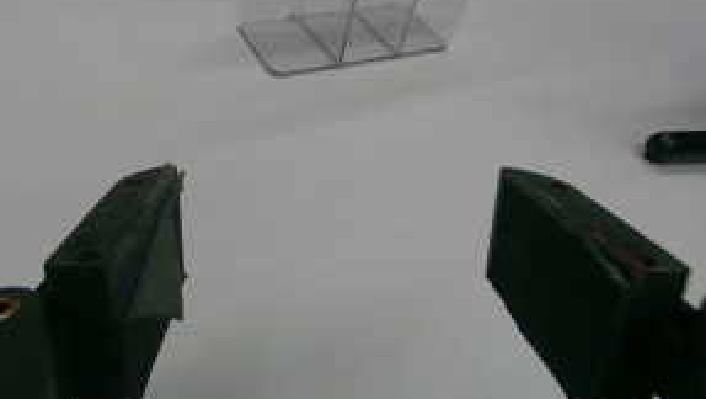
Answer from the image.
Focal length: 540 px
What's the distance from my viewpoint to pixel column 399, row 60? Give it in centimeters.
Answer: 33.3 centimeters
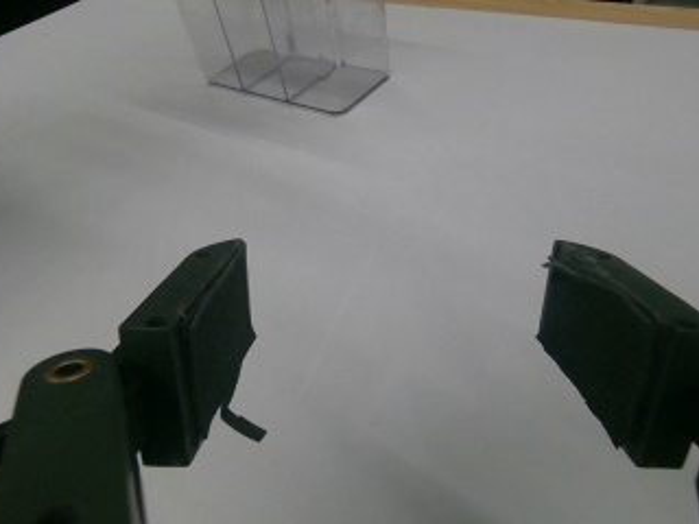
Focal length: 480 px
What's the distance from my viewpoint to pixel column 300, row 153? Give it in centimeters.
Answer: 26.3 centimeters
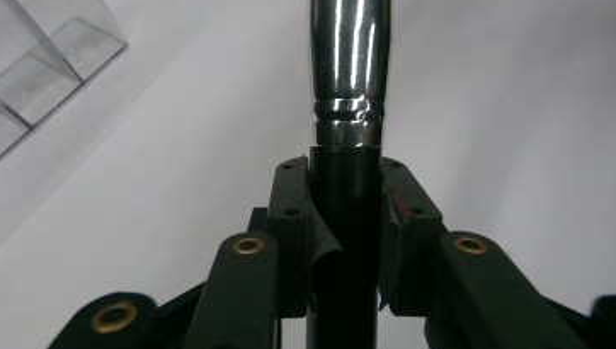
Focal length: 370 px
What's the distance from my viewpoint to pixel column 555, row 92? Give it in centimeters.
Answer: 22.3 centimeters
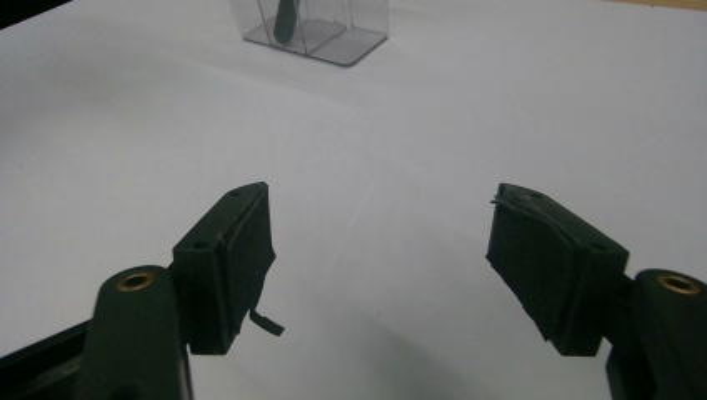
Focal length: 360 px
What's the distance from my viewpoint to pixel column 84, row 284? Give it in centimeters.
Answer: 17.0 centimeters
